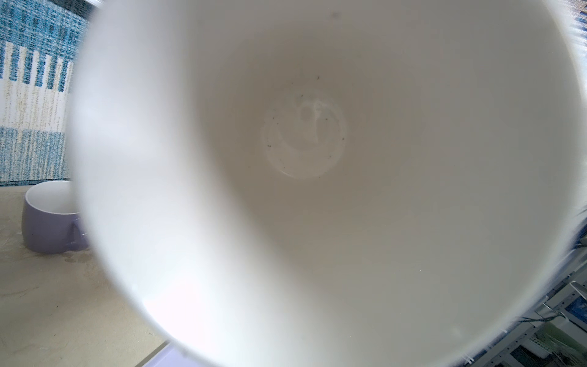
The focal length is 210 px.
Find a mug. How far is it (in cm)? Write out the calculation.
Location: (53, 233)
Opposite edges: (47, 181), (56, 253)
Apparent span = √((56 − 47)² + (253 − 181)²) = 73 px
True span ≈ 11.5 cm
Distance from the camera = focal length × true span / apparent span = 210 × 11.5 / 73 = 33.1 cm
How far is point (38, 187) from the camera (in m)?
0.337
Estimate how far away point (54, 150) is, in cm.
45.8
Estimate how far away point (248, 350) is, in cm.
5.4
